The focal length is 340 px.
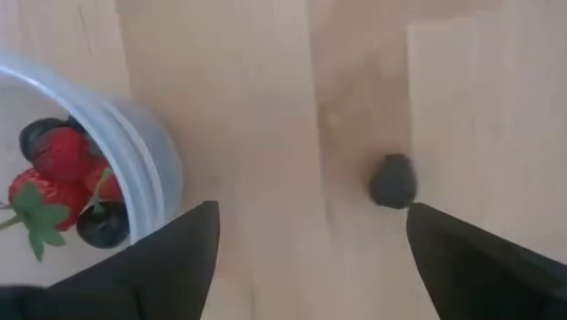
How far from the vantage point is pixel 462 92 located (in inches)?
6.82

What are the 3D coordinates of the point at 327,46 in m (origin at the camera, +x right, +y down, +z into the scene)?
(0.021, -0.055, 0.170)

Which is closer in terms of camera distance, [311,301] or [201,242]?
[201,242]

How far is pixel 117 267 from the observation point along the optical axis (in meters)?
0.07

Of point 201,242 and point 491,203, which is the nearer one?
point 201,242

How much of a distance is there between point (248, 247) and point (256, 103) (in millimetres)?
77

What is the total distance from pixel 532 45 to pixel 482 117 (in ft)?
0.13

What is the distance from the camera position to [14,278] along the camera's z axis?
188 millimetres

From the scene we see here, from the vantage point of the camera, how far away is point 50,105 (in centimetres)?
17.4

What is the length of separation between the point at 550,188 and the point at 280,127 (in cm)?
14.5

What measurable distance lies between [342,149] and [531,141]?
3.82 inches

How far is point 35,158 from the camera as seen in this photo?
0.15 metres

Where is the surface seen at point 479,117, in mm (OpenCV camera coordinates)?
(99, -22, 175)

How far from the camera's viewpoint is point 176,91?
0.567ft

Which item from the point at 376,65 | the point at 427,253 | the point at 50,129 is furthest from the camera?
the point at 376,65

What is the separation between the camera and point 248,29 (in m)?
0.17

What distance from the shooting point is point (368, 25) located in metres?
0.17
